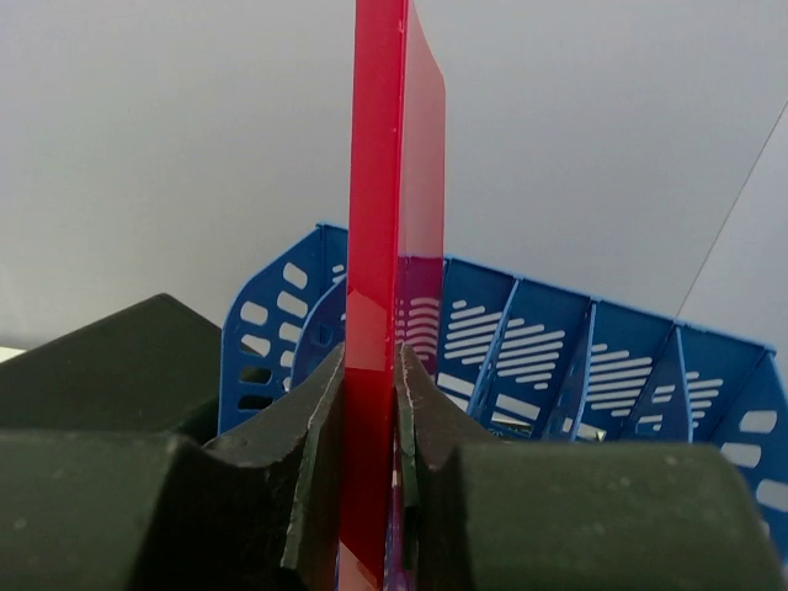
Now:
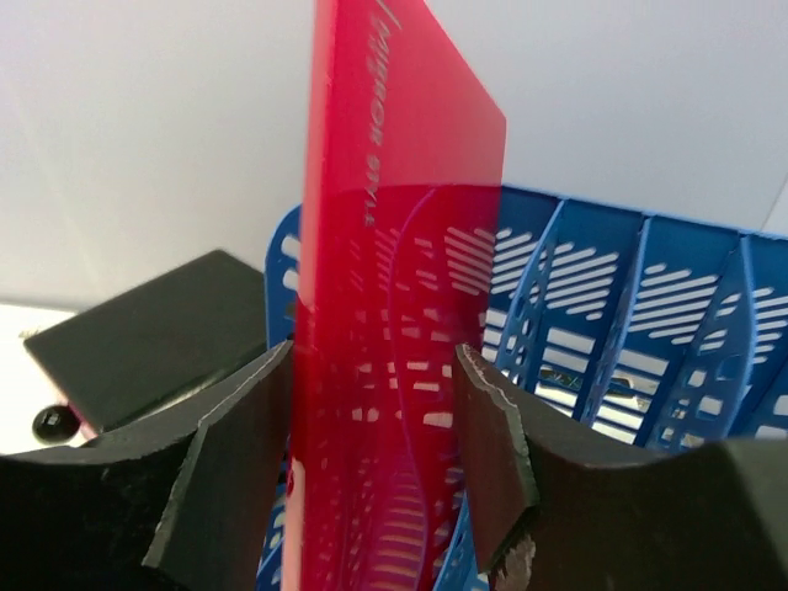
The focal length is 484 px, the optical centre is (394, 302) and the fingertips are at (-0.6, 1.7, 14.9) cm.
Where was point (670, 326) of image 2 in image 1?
[610, 400]
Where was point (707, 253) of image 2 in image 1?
[644, 337]
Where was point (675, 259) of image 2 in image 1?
[616, 340]
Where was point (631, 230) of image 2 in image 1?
[577, 312]
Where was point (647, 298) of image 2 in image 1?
[591, 373]
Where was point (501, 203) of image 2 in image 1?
[450, 275]
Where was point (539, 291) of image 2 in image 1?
[493, 360]
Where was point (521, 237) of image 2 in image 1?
[475, 308]
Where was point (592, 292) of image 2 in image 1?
[540, 364]
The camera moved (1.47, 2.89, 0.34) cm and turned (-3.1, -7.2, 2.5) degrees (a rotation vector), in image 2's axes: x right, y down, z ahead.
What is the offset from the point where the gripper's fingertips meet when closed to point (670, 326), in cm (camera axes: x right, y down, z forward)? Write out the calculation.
Match in image 1: (610, 400)
Lens distortion: small
With the camera's turn undone = (610, 400) rotated by (3.1, 7.2, -2.5) degrees = (689, 367)
Disparity in y = 367 - 326 = 41 px
Pixels from centre = 367 - 302 = 65 px
Depth = (focal length * move down - pixels from centre * move ahead) / disparity = (484 * 2.89 - 65 * 0.34) / 41 = (1398.76 - 22.1) / 41 = 1376.66 / 41 = 33.6 cm
Right of the camera: about 19.3 cm
Down from the camera: about 1.7 cm
From the fingertips = (right, down, depth) - fingertips = (19.3, 1.7, 33.6) - (-0.6, 1.7, 14.9) = (19.9, 0.0, 18.7) cm
If I closed now, would that point be between the fingertips? no
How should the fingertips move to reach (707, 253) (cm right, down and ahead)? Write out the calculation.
Match in image 1: (644, 337)
Lens distortion: small
With the camera's turn undone = (644, 337) rotated by (3.1, 7.2, -2.5) degrees = (727, 299)
Disparity in y = 299 - 253 = 46 px
Pixels from centre = 299 - 302 = -3 px
Depth = (focal length * move down - pixels from centre * move ahead) / disparity = (484 * 2.89 - (-3) * 0.34) / 46 = (1398.76 - (-1.02)) / 46 = 1399.78 / 46 = 30.4 cm
Right of the camera: about 19.9 cm
Down from the camera: about -3.2 cm
From the fingertips = (right, down, depth) - fingertips = (19.9, -3.2, 30.4) - (-0.6, 1.7, 14.9) = (20.5, -4.9, 15.5) cm
If I closed now, would that point be between the fingertips? no
